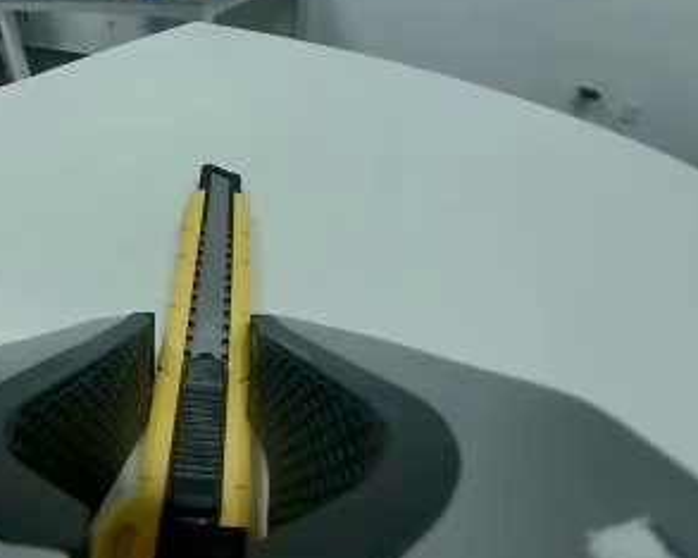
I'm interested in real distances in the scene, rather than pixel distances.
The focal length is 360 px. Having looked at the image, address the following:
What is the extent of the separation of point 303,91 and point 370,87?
0.202 ft

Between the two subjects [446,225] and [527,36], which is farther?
[527,36]

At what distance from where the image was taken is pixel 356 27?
53.84 inches

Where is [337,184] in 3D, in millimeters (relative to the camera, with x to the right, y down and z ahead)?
(-5, -51, 201)

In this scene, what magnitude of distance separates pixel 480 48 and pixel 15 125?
65.47 inches

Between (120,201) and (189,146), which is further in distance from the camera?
(189,146)

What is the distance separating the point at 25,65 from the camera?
0.80 metres

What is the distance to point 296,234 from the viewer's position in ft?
0.57

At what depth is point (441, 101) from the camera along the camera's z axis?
0.29 m

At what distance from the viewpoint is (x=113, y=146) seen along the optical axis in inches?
7.13

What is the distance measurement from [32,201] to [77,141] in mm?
63

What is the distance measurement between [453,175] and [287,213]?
0.360 feet

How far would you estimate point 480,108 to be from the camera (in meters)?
0.29

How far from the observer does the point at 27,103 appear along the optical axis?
0.618 feet

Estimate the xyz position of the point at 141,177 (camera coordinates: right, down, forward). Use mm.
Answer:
(-113, -51, 172)

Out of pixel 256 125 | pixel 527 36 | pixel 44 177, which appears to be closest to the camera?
pixel 44 177

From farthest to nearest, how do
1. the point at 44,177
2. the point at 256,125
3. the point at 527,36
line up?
the point at 527,36 > the point at 256,125 > the point at 44,177

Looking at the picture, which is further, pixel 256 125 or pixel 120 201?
pixel 256 125

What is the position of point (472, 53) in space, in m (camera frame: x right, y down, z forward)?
(0.587, -0.883, 1.382)

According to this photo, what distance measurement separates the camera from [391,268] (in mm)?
172

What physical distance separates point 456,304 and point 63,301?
0.16 m

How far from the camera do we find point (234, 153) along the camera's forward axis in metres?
0.20

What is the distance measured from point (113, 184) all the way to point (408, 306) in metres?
0.16
